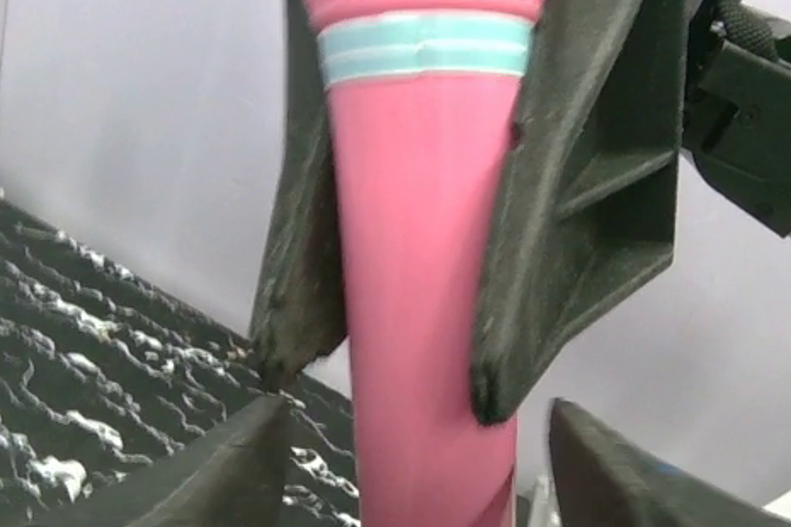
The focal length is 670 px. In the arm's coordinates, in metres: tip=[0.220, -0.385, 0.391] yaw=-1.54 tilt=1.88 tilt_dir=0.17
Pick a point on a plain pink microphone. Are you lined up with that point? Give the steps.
Plain pink microphone: pixel (426, 5)
Spot straight below the gripper: (418, 414)
Error right in the image ≈ -0.033 m
Error up in the image ≈ -0.007 m (measured parallel to the ground, though from here the point appears above the landing spot)
Image right, in the arm's axes = (cos(yaw), sin(yaw)) = (cos(-1.54), sin(-1.54)) = (0.031, -1.000)
Image up, in the arm's axes = (-sin(yaw), cos(yaw)) = (1.000, 0.031)
Move = error right × image right + error up × image up = -0.033 × (0.031, -1.000) + (-0.007) × (1.000, 0.031) = (-0.008, 0.033) m
Goal = tip + move = (0.220, -0.385) + (-0.008, 0.033) = (0.212, -0.352) m
Length of the move = √((-0.008)² + 0.033²) = 0.034 m
Lined up (within 0.02 m)? 0.034 ≥ 0.02, so no
